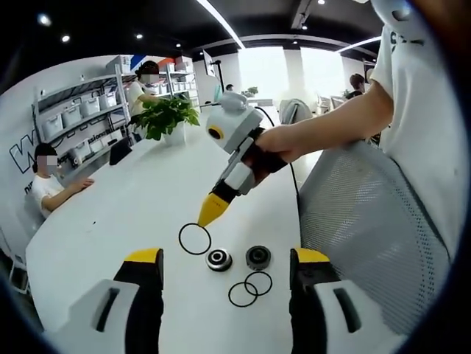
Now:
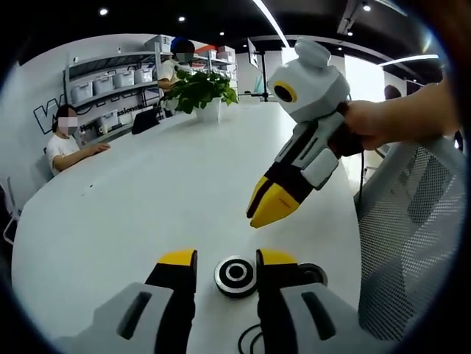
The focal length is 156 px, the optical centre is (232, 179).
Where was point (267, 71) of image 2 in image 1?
[224, 79]
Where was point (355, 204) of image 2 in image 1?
[297, 201]
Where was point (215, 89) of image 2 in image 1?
[178, 115]
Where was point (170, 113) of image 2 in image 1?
[139, 136]
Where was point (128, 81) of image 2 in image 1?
[94, 108]
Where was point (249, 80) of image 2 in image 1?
[209, 89]
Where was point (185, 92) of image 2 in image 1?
[152, 121]
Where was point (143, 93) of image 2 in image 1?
[109, 117]
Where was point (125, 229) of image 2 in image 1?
[140, 249]
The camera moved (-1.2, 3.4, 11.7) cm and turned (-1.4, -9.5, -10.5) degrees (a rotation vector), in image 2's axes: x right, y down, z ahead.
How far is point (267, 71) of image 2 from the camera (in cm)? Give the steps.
Same point in image 1: (224, 79)
Lens distortion: too large to triangulate
Estimated depth ≈ 456.6 cm
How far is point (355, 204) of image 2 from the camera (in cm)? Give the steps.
Same point in image 1: (297, 201)
Lens distortion: too large to triangulate
Estimated depth ≈ 21.0 cm
